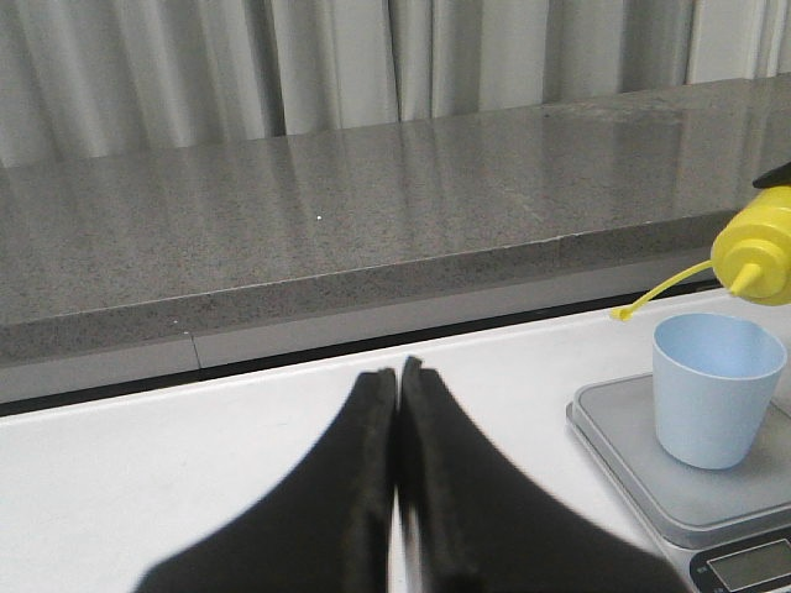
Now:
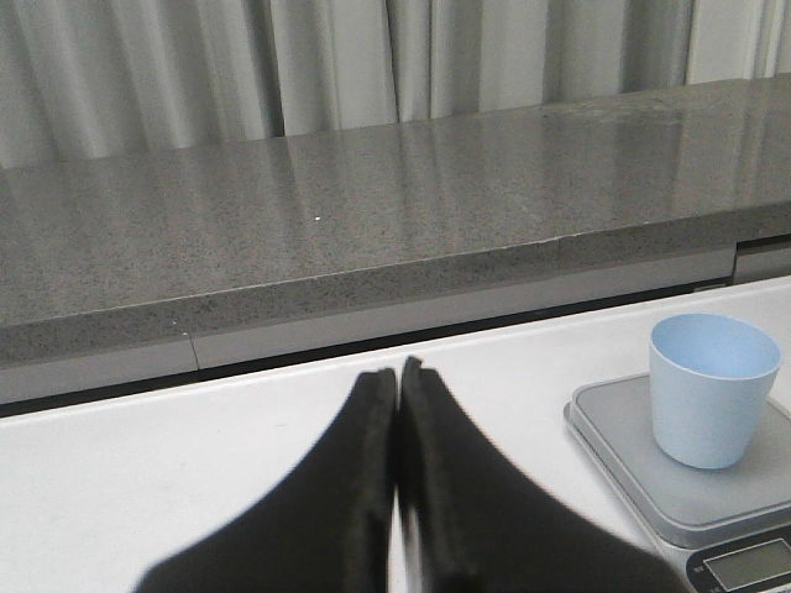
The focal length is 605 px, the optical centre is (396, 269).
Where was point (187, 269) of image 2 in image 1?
[188, 268]
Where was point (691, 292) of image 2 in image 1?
[692, 292]
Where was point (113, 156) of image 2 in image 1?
[114, 155]
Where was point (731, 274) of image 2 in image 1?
hidden
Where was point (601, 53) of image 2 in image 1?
[602, 53]
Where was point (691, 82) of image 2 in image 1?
[692, 81]
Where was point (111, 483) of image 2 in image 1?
[113, 482]
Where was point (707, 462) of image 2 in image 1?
[710, 463]
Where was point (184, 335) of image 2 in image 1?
[185, 334]
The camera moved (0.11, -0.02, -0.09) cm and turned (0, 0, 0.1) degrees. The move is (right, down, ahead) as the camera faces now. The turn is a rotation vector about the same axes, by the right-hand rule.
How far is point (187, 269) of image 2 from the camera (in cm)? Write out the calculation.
Match in image 1: (188, 268)
Lens distortion: small
Corrected for the turn = (188, 268) rotated by (0, 0, -0.1) degrees = (188, 268)
Shift in x = 188 − 187 = 1 px, too small to triangulate
Depth by eye ≈ 62.1 cm
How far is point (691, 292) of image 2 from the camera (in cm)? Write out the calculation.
Match in image 1: (692, 292)
Lens distortion: small
Corrected for the turn = (692, 292) rotated by (0, 0, -0.1) degrees = (692, 291)
Shift in x = 692 − 691 = 1 px, too small to triangulate
Depth by eye ≈ 69.3 cm
